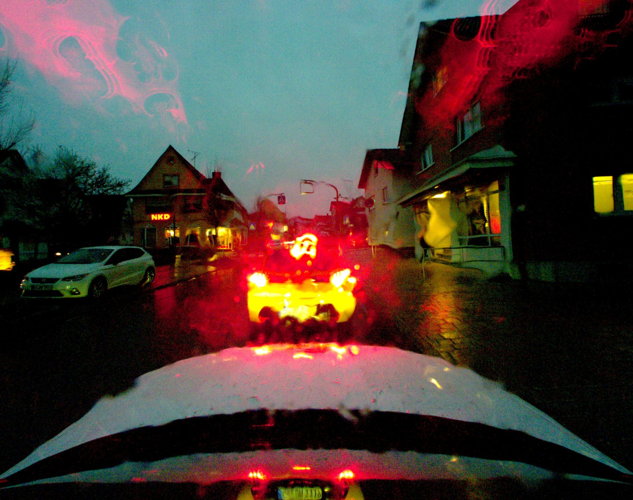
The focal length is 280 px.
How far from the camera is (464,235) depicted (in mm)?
11516

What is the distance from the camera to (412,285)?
814cm

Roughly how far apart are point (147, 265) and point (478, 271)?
11.6m

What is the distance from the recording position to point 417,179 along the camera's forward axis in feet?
53.6

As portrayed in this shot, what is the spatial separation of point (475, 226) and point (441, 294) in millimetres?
5239

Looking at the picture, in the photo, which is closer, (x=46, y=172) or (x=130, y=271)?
(x=130, y=271)

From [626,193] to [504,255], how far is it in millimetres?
3691

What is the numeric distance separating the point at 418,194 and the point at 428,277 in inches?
235

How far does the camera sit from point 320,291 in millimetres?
4425

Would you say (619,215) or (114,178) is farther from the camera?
(114,178)

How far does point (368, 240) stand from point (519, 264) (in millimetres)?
20857

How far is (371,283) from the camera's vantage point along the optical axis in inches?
357

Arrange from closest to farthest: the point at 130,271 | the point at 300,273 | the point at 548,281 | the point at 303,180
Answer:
the point at 300,273, the point at 548,281, the point at 130,271, the point at 303,180

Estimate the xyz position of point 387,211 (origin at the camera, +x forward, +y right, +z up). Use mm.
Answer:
(22970, 5642, 3086)

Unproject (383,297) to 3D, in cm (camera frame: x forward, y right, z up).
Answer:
(709, 161, -114)

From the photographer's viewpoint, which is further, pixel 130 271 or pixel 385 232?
pixel 385 232

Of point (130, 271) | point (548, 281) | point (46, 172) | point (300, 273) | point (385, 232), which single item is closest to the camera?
point (300, 273)

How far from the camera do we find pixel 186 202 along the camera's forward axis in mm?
33652

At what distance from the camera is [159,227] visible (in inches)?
1310

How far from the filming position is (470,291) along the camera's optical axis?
7118 mm

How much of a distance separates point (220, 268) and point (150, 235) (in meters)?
22.3

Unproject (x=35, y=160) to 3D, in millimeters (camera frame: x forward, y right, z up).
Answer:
(5547, -5808, 1821)

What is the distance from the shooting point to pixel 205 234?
3410 cm
